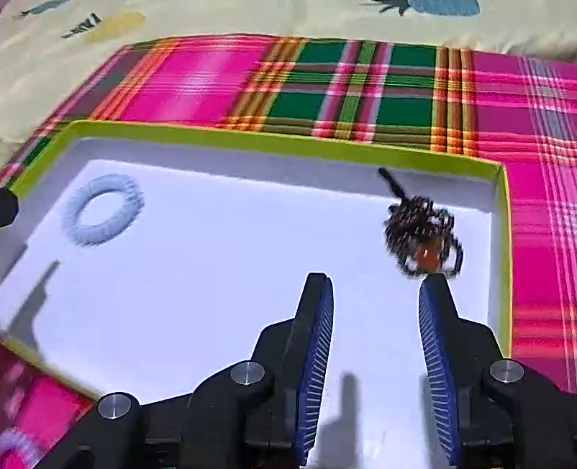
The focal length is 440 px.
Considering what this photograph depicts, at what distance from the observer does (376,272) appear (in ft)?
0.674

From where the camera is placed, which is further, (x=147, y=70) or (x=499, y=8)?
(x=499, y=8)

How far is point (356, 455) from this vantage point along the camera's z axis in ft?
0.508

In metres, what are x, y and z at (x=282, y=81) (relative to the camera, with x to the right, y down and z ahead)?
(-0.007, -0.115, 0.323)

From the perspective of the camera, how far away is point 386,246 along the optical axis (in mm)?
213

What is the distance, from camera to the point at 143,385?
0.186m

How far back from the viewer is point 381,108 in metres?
0.285

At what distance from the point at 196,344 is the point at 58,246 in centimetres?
11.9

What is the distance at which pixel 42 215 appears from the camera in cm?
26.7

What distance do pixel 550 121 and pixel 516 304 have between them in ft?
0.488

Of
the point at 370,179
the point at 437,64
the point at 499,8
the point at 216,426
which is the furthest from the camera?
the point at 499,8

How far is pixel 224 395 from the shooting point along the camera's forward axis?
7.7 cm

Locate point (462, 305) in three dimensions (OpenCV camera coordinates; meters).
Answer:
(0.077, 0.033, 0.186)

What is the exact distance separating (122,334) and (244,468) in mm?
159

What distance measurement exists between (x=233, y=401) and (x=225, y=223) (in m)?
0.170

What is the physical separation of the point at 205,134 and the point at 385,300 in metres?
0.136

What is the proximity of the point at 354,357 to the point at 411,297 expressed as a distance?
0.128 ft

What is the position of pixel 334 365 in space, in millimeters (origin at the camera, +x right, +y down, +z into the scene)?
(18, 55, 180)

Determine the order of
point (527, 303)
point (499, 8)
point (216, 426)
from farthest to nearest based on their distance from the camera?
point (499, 8) > point (527, 303) > point (216, 426)

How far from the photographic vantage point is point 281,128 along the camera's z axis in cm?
28.7

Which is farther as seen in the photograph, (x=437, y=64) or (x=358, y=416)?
(x=437, y=64)

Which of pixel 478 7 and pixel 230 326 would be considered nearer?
pixel 230 326

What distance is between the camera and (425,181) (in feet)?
0.707
